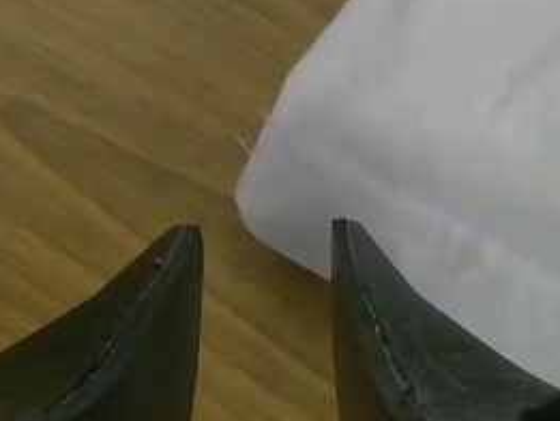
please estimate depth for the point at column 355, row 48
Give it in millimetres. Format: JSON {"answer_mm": 155}
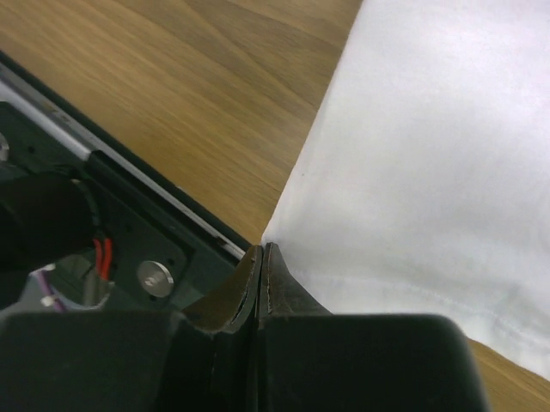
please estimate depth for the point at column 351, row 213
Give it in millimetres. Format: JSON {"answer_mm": 180}
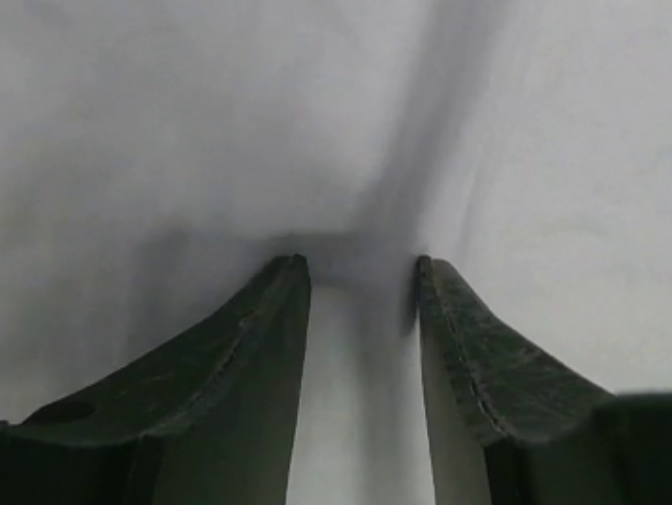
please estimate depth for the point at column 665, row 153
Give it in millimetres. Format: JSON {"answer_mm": 188}
